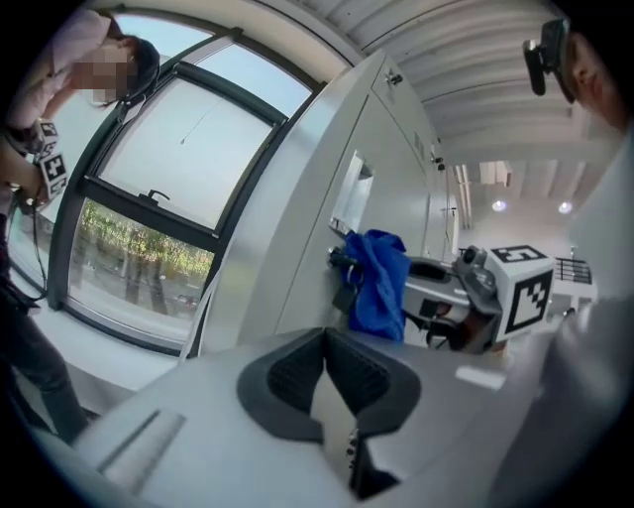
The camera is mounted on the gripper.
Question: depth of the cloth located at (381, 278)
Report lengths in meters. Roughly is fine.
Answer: 0.12 m.

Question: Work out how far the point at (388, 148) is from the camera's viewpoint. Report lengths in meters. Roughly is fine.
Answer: 0.20 m.

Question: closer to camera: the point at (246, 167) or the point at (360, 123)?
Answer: The point at (360, 123).

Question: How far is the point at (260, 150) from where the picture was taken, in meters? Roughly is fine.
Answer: 0.70 m.

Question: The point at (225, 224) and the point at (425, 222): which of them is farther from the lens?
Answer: The point at (225, 224).

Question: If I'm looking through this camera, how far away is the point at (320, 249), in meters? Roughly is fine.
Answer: 0.14 m.

